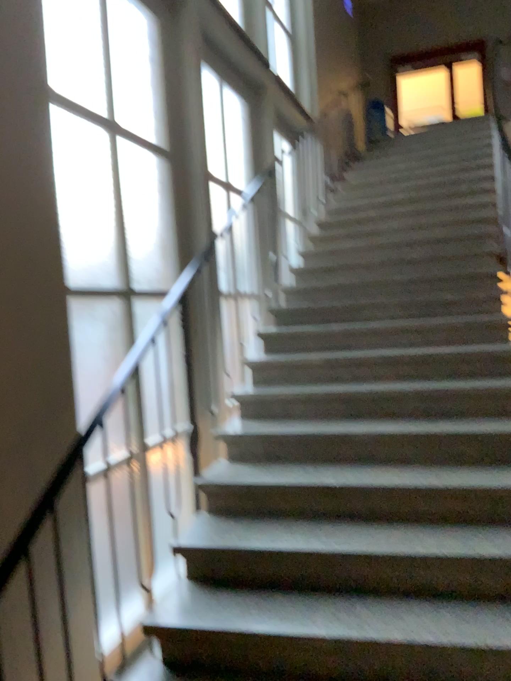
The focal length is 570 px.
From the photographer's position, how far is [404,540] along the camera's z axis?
2184 millimetres

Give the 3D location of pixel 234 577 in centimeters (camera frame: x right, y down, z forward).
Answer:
(-8, 98, 230)

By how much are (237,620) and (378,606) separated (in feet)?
1.65

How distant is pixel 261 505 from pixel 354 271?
233 cm

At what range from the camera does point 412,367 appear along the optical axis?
3.24 m

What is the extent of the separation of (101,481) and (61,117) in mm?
1726

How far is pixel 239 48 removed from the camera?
14.4 feet

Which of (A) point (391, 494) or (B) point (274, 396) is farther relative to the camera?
(B) point (274, 396)

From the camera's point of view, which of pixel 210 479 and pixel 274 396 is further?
pixel 274 396

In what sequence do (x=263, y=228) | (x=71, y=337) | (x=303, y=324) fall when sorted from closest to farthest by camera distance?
(x=71, y=337)
(x=303, y=324)
(x=263, y=228)

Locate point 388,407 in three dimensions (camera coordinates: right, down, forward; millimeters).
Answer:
(683, 377, 2912)

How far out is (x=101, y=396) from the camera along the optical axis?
2.66m

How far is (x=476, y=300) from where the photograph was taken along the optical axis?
143 inches

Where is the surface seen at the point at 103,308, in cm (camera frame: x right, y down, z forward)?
(-76, -12, 291)

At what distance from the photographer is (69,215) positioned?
271cm

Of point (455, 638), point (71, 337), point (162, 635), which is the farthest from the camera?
point (71, 337)

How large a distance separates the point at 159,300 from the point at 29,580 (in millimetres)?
1759

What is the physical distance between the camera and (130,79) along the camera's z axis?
3.57 meters

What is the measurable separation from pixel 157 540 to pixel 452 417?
1.55 metres

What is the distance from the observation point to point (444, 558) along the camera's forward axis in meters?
2.11

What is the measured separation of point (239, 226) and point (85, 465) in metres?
2.34

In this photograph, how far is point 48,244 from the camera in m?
2.11

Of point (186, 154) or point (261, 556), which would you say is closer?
point (261, 556)
